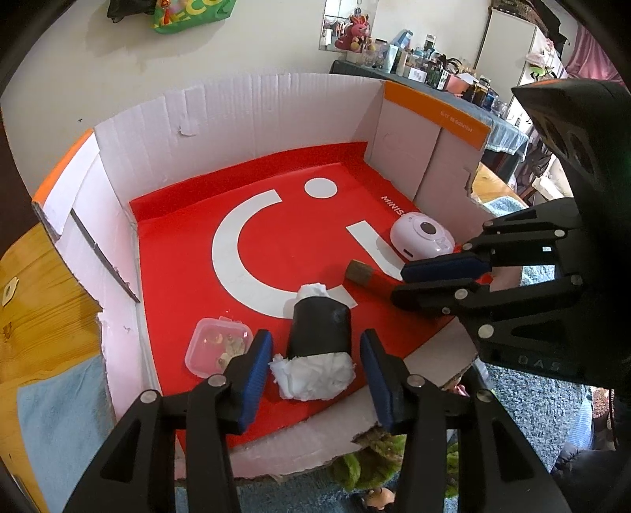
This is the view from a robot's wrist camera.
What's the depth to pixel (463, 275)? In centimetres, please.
Roughly 13.0 cm from the viewpoint.
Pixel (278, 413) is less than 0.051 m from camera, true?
No.
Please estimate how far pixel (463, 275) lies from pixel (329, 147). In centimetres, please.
Around 18.8 cm.
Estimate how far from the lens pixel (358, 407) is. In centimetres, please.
It's 10.6 cm away.
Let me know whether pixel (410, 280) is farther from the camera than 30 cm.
No.
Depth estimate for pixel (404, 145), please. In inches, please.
It's about 8.0 in away.
